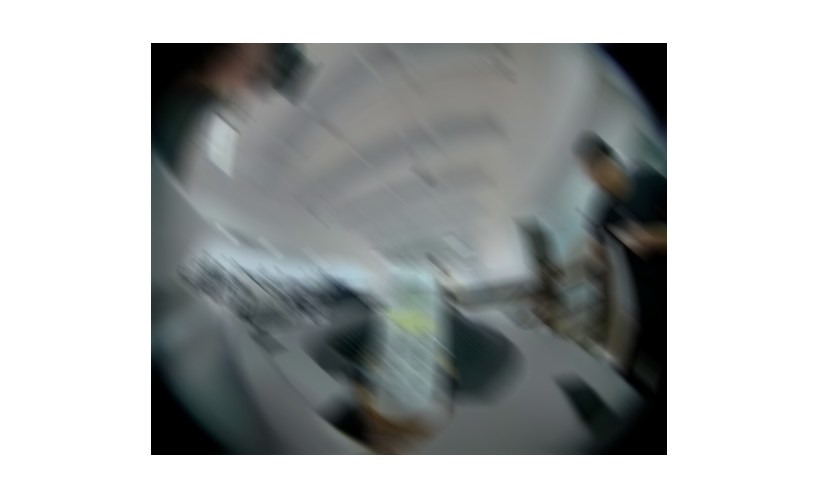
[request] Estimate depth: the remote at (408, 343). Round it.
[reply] 8 centimetres.
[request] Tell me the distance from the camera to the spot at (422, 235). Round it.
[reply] 535 centimetres.
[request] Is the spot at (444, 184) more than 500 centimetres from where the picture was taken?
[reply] No.
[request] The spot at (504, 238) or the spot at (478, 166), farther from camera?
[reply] The spot at (504, 238).
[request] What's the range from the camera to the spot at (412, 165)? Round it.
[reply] 253 centimetres.
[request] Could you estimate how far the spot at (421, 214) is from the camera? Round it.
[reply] 419 centimetres.
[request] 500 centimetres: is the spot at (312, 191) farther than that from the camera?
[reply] No.
